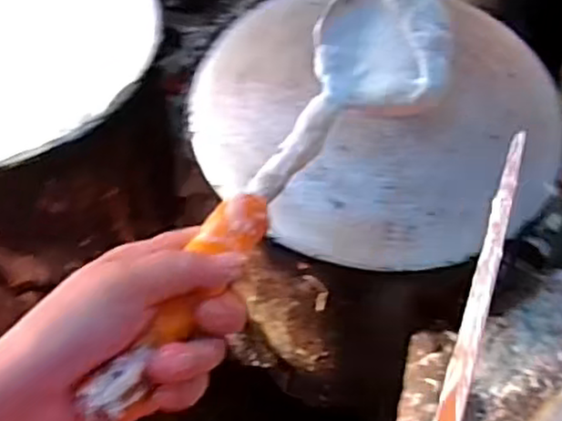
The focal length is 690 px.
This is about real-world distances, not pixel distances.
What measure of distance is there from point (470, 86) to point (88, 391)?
0.556m

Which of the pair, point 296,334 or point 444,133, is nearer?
point 444,133

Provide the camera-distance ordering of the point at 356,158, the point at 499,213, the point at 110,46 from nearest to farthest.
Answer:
the point at 499,213
the point at 356,158
the point at 110,46

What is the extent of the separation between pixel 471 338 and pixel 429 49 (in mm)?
222

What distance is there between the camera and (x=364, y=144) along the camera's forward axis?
2.249 ft

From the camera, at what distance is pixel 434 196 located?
662mm

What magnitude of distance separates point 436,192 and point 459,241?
54 millimetres

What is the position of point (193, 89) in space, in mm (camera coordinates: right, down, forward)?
(-94, -129, 740)

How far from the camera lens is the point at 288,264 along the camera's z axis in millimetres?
690

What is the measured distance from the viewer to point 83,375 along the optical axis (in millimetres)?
292

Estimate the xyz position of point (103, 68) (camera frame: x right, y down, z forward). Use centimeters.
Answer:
(-19.7, -15.7, 76.9)

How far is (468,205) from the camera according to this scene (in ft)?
2.203

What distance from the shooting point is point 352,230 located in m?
0.635

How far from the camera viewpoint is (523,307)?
2.360 feet

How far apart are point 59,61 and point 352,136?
34.6 cm

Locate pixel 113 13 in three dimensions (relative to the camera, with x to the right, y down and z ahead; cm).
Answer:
(-19.9, -23.4, 82.1)

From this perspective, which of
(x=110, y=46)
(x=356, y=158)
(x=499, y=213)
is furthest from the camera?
(x=110, y=46)

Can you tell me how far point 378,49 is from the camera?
501 millimetres

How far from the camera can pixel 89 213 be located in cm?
84.5

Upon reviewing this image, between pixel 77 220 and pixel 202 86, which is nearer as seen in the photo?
pixel 202 86

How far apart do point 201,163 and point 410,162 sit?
0.682ft

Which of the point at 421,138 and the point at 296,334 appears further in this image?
the point at 296,334

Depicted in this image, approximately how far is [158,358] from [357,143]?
1.404ft
